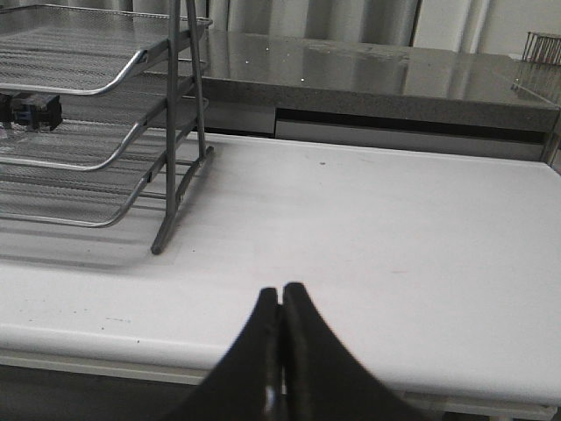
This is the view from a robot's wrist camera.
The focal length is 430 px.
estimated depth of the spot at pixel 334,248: 0.47 m
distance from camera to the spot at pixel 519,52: 1.21 m
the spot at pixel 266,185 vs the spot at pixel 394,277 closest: The spot at pixel 394,277
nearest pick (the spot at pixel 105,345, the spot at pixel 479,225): The spot at pixel 105,345
